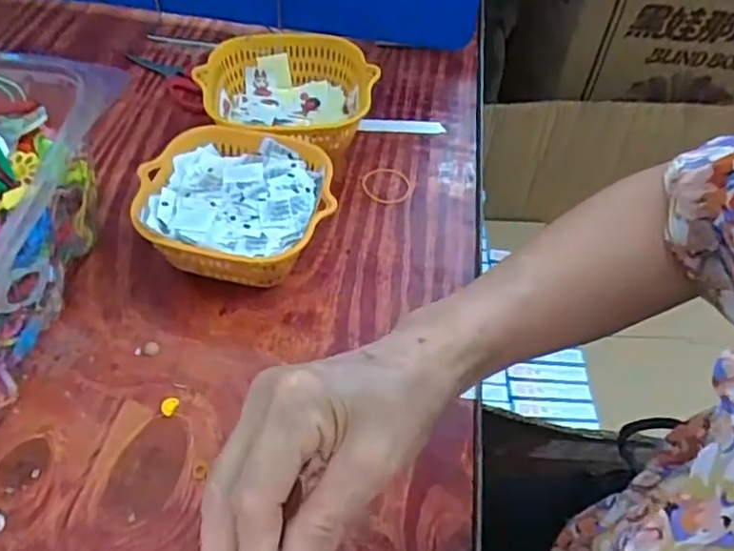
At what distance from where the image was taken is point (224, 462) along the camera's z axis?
0.845 feet

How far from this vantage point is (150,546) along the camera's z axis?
14.63 inches

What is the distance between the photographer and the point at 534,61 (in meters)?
1.383

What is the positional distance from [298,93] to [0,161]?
29.5 cm

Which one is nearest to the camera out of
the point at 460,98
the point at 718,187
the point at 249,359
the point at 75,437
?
the point at 718,187

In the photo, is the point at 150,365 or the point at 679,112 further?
the point at 679,112

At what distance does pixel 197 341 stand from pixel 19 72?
233 millimetres

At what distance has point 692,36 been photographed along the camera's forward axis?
0.847 metres

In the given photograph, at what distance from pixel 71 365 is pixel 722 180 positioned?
0.419 m

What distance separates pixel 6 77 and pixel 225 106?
19.2 centimetres

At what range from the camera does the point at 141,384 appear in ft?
1.440

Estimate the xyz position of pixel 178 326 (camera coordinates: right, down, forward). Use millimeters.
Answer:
(-141, 38, 473)

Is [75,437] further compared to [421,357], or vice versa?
[75,437]

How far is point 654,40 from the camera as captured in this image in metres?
0.851

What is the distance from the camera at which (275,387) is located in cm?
25.9

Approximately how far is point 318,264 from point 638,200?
25.0cm

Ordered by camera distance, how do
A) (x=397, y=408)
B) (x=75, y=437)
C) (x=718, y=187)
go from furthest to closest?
(x=75, y=437)
(x=718, y=187)
(x=397, y=408)

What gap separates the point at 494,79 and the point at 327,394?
127.5 centimetres

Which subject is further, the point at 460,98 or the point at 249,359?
the point at 460,98

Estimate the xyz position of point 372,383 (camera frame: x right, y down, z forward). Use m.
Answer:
(0.002, 0.046, 0.270)

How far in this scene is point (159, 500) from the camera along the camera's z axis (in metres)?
0.389

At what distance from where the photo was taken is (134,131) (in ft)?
2.015

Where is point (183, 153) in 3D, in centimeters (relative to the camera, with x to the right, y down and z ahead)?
(-15.2, -10.1, 52.2)
